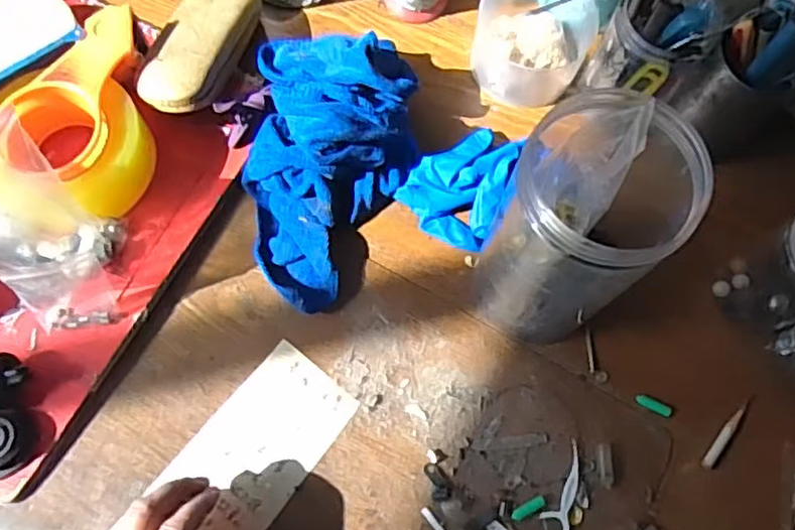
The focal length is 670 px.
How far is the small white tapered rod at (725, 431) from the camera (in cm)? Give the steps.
Edge pixels: (747, 401), (704, 468)
Physical size: about 5.9 cm
Size in the image = sqrt((747 - 704)^2 + (468 - 401)^2) = 80 px
Distance = focal length * physical size / size in the image = 670 * 5.9 / 80 = 49.4 cm
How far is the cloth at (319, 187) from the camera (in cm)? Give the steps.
Edge pixels: (345, 35), (311, 313)
Physical size: about 21.8 cm
Size in the image = sqrt((345 - 311)^2 + (313 - 35)^2) = 280 px
Distance = focal length * physical size / size in the image = 670 * 21.8 / 280 = 52.2 cm
